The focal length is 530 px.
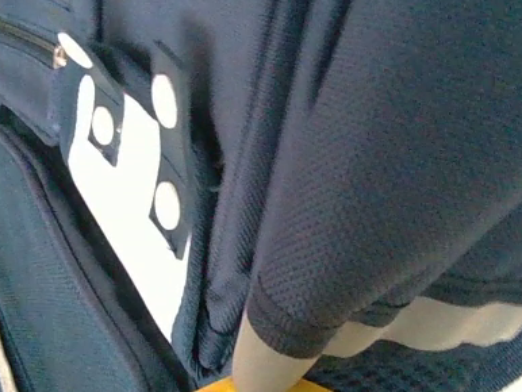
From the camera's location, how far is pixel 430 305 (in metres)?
0.09

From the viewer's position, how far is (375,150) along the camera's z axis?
0.06 meters

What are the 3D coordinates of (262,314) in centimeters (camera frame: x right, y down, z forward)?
(0.0, 1.5, 6.9)

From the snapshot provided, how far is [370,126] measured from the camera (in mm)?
62

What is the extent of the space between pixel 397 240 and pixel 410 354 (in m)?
0.04

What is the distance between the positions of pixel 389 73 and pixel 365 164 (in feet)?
0.04

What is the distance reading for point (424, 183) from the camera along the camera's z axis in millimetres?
64

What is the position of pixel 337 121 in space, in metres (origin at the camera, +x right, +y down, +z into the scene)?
(0.009, -0.009, 0.063)

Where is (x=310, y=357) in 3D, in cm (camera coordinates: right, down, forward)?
(0.6, 2.1, 7.0)

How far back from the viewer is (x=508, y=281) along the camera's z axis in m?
0.09

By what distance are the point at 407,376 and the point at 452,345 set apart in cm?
1.0

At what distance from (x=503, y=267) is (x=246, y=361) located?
0.159ft

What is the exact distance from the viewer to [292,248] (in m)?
0.07

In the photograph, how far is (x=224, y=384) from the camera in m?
0.08

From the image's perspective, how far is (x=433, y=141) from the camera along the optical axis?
62 millimetres

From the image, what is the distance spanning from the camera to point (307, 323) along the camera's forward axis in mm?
67
